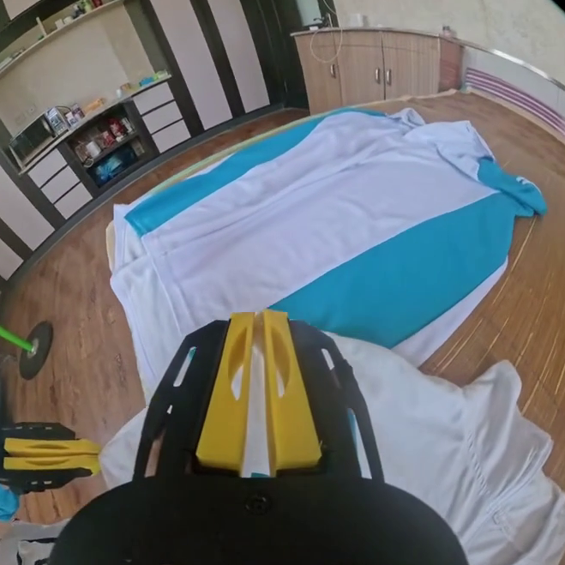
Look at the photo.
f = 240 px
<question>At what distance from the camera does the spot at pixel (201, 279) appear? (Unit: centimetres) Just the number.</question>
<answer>31.8</answer>
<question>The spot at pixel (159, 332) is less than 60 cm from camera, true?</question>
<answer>Yes.</answer>
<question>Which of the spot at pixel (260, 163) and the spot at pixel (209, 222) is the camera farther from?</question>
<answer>spot at pixel (260, 163)</answer>
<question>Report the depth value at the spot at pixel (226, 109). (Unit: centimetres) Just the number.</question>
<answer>248.0</answer>
